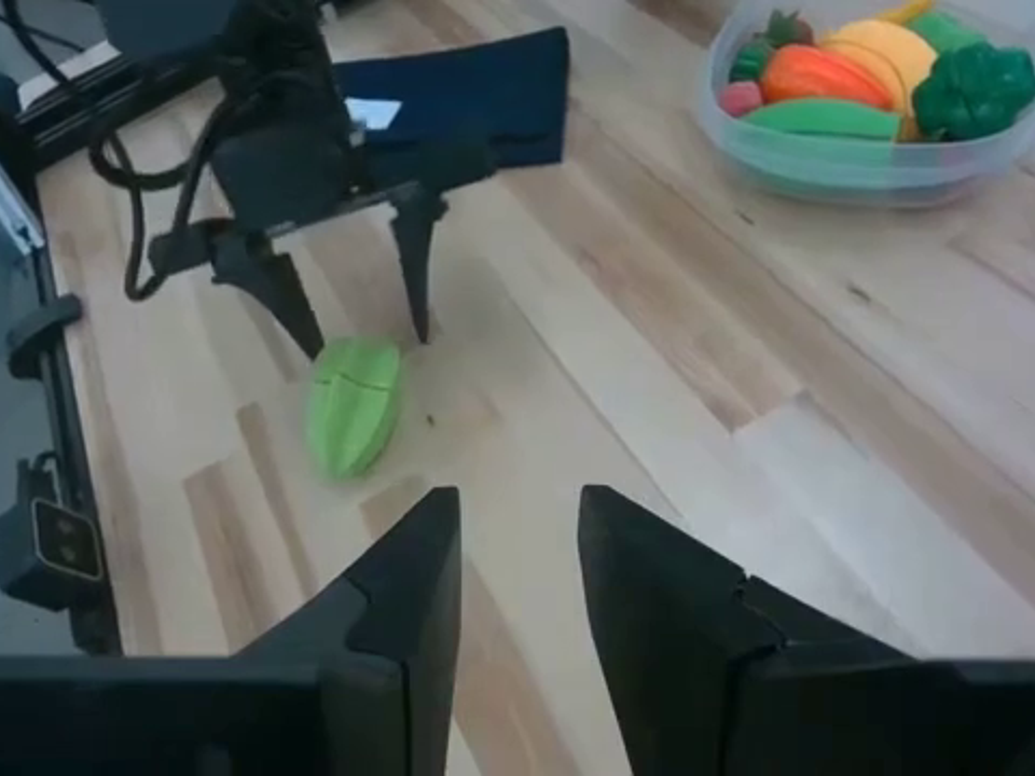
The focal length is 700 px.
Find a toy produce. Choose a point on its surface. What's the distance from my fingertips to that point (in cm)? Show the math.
Where the fingertips would meet: pixel (525, 512), depth ≈ 10.9 cm
Toy produce: pixel (977, 89), depth ≈ 33.4 cm
Forward = object depth - fingertip depth = 33.4 - 10.9 = 22.5 cm
Right of the fingertips ≈ 24.0 cm
Down from the fingertips ≈ -16.5 cm
Straight-line distance = √(forward² + right² + down²) = √(22.5² + 24.0² + (-16.5)²) = 36.8 cm
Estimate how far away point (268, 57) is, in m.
0.319
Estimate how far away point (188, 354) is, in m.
0.463
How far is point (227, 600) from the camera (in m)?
0.361
